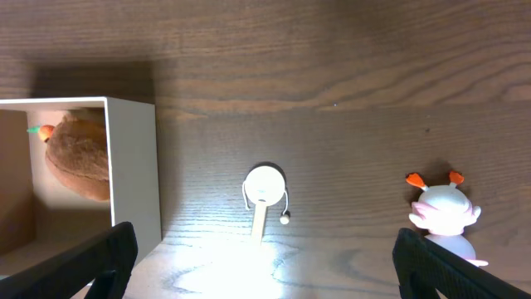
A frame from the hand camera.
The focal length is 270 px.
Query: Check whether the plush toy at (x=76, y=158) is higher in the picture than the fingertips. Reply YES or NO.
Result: YES.
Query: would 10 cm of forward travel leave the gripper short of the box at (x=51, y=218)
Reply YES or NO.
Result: YES.
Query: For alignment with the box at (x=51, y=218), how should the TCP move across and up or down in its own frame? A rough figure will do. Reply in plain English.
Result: Aligning the claw with the box at (x=51, y=218) in gripper coordinates takes 30 cm left and 17 cm down.
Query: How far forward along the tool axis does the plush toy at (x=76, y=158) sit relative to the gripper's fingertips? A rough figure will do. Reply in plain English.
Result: 17 cm along the approach axis.
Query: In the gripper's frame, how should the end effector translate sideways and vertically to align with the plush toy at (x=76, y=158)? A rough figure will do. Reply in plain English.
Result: Aligning the claw with the plush toy at (x=76, y=158) in the gripper frame takes 19 cm left and 5 cm down.
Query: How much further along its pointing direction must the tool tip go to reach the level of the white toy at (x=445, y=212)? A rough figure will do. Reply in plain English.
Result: The white toy at (x=445, y=212) is 17 cm ahead.
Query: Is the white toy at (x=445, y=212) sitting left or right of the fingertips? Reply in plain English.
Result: Pretty sure it's right.
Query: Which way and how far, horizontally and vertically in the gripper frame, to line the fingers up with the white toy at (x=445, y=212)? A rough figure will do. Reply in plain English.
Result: It's 20 cm right and 12 cm down in the gripper's frame.
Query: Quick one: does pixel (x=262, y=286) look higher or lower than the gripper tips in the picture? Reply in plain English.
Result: Pixel (x=262, y=286) is lower in the picture.
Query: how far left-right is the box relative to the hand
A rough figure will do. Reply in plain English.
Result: Looks like 30 cm left.
